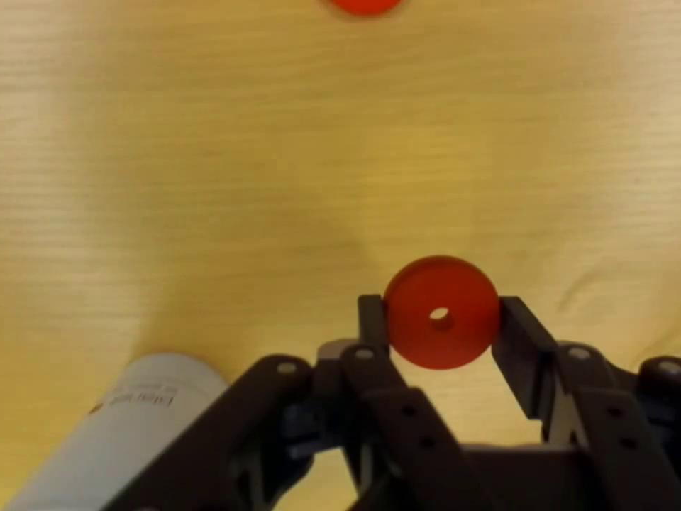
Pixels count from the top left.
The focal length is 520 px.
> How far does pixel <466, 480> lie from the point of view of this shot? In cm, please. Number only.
7.6
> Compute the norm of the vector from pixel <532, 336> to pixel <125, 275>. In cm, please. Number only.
18.6
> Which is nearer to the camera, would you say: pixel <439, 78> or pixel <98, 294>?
pixel <439, 78>
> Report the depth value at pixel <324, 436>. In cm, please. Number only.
11.9
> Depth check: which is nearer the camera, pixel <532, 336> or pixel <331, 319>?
pixel <532, 336>
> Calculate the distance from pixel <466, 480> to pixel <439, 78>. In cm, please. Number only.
16.8
